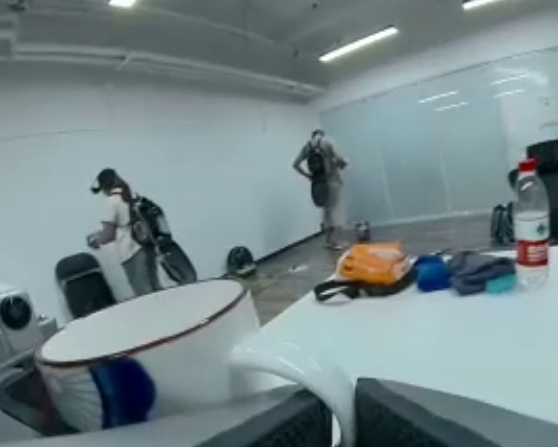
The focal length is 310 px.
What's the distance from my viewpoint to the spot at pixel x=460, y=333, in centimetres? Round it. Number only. 42
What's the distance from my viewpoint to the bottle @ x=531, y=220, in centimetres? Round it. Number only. 44
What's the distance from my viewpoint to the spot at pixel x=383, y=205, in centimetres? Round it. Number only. 608
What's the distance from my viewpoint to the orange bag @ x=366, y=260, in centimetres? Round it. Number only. 68
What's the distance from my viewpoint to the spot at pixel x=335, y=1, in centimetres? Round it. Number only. 468
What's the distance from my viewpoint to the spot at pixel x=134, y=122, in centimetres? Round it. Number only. 408
